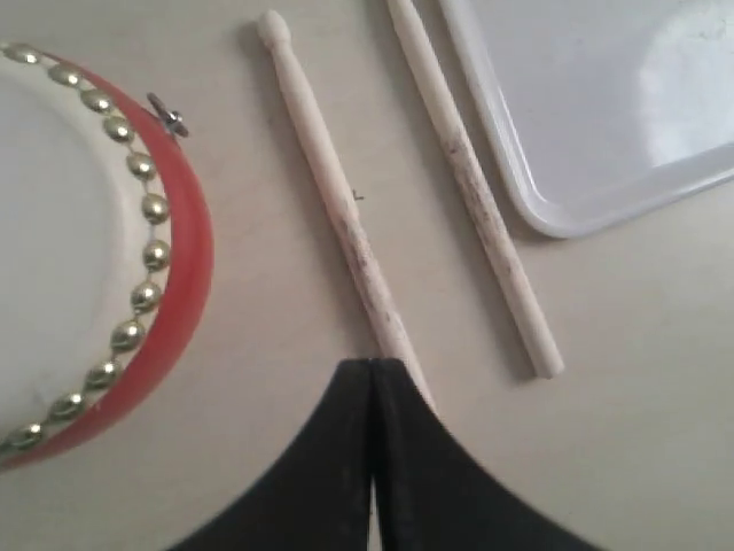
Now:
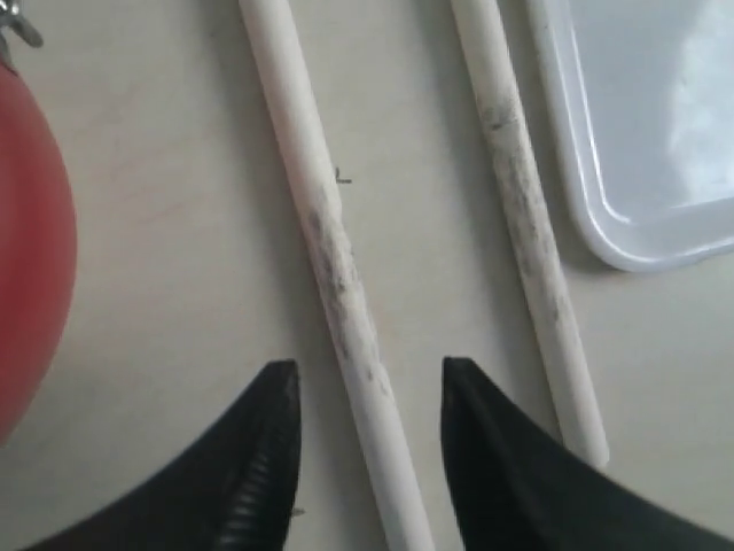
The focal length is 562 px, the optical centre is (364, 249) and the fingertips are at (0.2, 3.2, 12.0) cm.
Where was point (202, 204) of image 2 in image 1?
[273, 222]
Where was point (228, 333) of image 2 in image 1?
[297, 300]
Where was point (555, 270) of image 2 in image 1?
[505, 240]
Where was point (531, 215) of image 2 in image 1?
[483, 205]
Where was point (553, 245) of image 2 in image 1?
[502, 224]
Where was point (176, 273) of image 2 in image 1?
[261, 265]
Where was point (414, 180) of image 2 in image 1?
[404, 192]
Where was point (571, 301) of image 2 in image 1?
[520, 260]
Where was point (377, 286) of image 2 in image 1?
[390, 263]
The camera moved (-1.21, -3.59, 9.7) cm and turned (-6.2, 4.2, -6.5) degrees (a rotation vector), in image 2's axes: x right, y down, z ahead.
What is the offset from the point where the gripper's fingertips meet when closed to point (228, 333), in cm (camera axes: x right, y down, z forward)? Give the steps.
In image 1: (297, 300)
Lens distortion: small
With the camera's turn undone = (297, 300) rotated by (6.2, -4.2, 6.5) degrees = (253, 229)
Disparity in y = 229 - 333 = -104 px
Pixels from centre = 229 - 249 = -20 px
Depth = (focal length * move down - pixels from centre * move ahead) / disparity = (562 * (-3.59) - (-20) * 9.7) / (-104) = (-2017.58 - (-194)) / (-104) = -1823.58 / (-104) = 17.5 cm
Right of the camera = (x - centre x) * depth / focal length = (228 - 364) * 17.5 / 562 = -4.2 cm
Down from the camera = (y - centre y) * depth / focal length = (333 - 249) * 17.5 / 562 = 2.6 cm
Offset = (right, down, depth) - fingertips = (-4.2, 2.6, 17.5) - (0.2, 3.2, 12.0) = (-4.4, -0.6, 5.5) cm
Between the fingers? no
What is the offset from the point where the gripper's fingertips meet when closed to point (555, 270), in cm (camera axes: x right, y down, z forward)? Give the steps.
In image 1: (505, 240)
Lens distortion: small
With the camera's turn undone = (505, 240) rotated by (6.2, -4.2, 6.5) degrees = (466, 193)
Disparity in x = 466 - 555 = -89 px
Pixels from centre = 466 - 364 = 102 px
Depth = (focal length * move right - pixels from centre * move ahead) / disparity = (562 * (-1.21) - 102 * 9.7) / (-89) = (-680.02 - 989.4) / (-89) = -1669.42 / (-89) = 18.8 cm
Right of the camera = (x - centre x) * depth / focal length = (555 - 364) * 18.8 / 562 = 6.4 cm
Down from the camera = (y - centre y) * depth / focal length = (270 - 249) * 18.8 / 562 = 0.7 cm
Offset = (right, down, depth) - fingertips = (6.4, 0.7, 18.8) - (0.2, 3.2, 12.0) = (6.2, -2.5, 6.8) cm
Between the fingers? no
